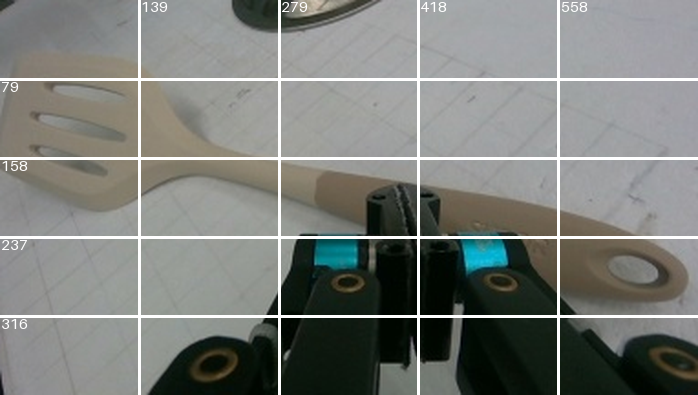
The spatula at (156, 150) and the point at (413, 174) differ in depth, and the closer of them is the point at (413, 174).
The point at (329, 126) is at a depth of 19.2 cm.
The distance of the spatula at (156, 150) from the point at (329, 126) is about 8.8 cm.
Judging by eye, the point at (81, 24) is 36.4 cm from the camera.
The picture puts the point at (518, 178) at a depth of 14.7 cm.
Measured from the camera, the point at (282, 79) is 22.5 cm away.
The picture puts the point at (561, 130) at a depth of 15.2 cm.
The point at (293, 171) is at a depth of 16.9 cm.
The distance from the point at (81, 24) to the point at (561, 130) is 40.8 cm.
